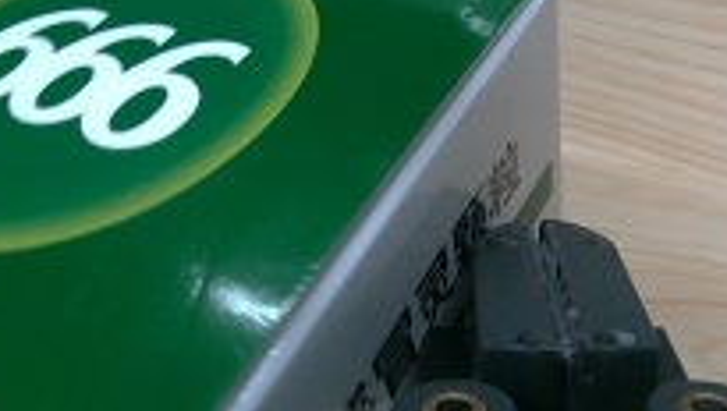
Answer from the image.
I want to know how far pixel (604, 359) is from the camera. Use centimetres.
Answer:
7.2 cm
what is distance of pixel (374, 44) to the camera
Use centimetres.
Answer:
10.3 cm
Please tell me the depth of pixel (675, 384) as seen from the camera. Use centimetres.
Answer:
7.1 cm
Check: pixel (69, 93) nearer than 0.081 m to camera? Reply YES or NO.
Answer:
NO
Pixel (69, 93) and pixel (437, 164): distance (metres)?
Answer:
0.058 m
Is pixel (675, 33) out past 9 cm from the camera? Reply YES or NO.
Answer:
YES
